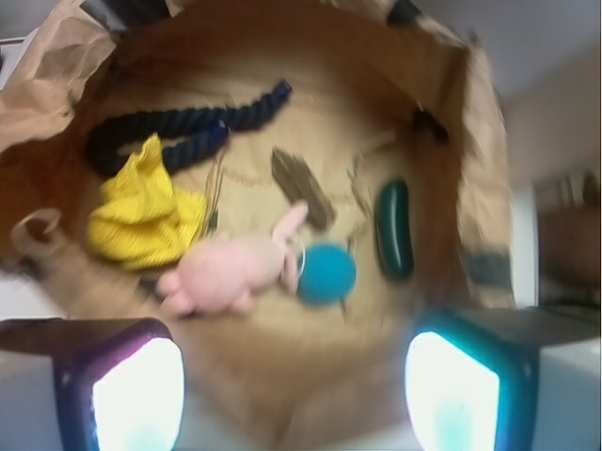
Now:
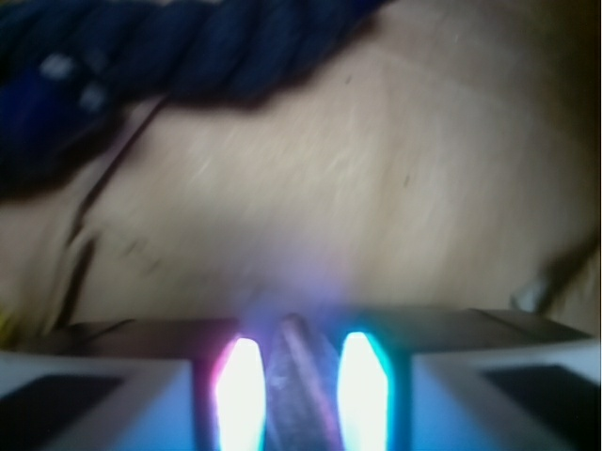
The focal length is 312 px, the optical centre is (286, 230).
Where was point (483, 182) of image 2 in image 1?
[328, 140]
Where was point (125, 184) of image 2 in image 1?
[227, 157]
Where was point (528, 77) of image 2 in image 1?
[336, 105]
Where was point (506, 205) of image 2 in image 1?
[337, 145]
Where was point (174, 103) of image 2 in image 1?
[236, 134]
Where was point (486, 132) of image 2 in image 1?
[326, 125]
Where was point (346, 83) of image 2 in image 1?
[281, 120]
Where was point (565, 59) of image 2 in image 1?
[350, 95]
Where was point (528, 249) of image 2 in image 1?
[348, 156]
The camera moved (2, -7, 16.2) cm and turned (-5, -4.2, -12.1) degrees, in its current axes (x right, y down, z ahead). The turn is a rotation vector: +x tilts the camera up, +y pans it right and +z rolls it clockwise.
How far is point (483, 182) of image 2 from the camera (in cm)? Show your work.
In image 1: (328, 140)
Lens distortion: too large to triangulate
Estimated depth ≈ 7.1 cm
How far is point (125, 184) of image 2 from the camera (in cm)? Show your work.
In image 1: (227, 157)
Lens distortion: small
Corrected for the turn = (227, 157) rotated by (5, 4.2, 12.1) degrees = (269, 120)
Disparity in x = 269 - 125 = 144 px
Pixels from centre = 269 - 286 = -17 px
Depth = (focal length * move right - pixels from centre * move ahead) / disparity = (312 * 2 - (-17) * 16.2) / 144 = (624 - (-275.4)) / 144 = 899.4 / 144 = 6.2 cm
